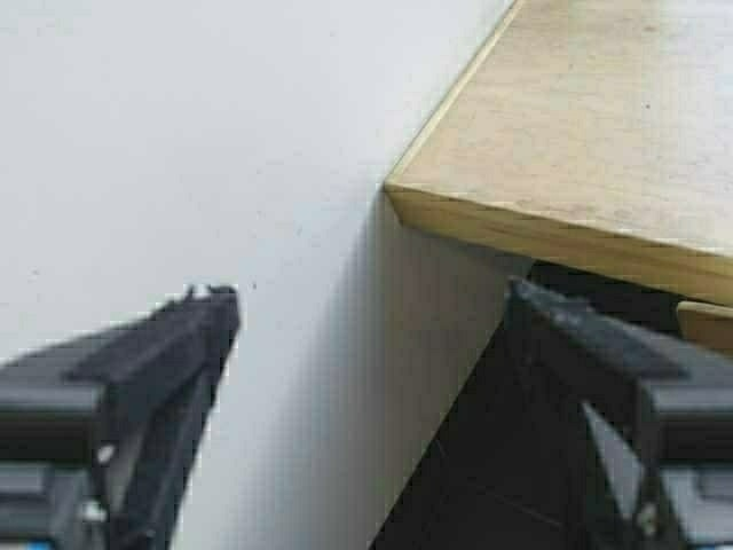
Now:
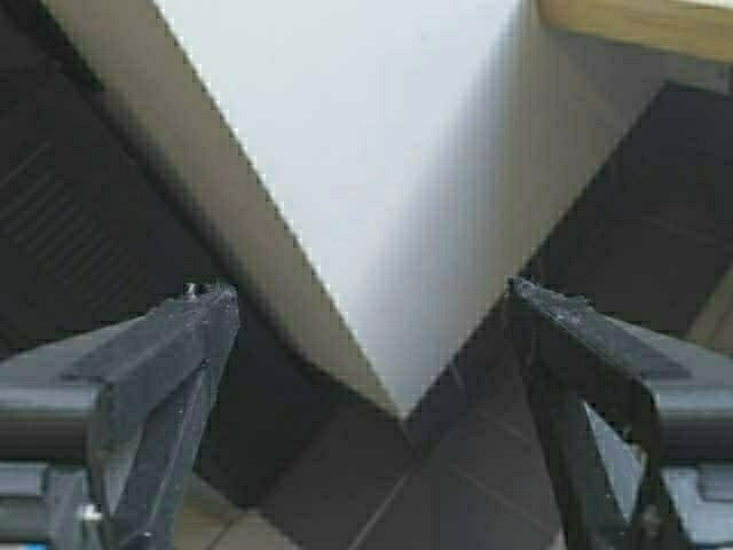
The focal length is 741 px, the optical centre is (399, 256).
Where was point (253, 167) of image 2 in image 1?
out of view
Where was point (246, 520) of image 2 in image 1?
out of view
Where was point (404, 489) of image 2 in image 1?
out of view
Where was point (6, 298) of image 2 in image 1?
out of view
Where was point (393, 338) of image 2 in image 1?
out of view
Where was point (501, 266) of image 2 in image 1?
[385, 473]
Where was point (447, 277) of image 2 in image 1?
[317, 512]
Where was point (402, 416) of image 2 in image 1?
out of view
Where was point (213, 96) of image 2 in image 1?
out of view
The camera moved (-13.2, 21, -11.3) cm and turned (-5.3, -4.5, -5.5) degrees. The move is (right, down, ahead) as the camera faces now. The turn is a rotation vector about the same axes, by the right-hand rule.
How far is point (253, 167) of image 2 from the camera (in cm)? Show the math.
Same point in image 1: out of view, so can't triangulate
Estimated depth ≈ 74.7 cm
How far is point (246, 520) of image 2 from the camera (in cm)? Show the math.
Same point in image 1: out of view, so can't triangulate
Estimated depth ≈ 136.8 cm
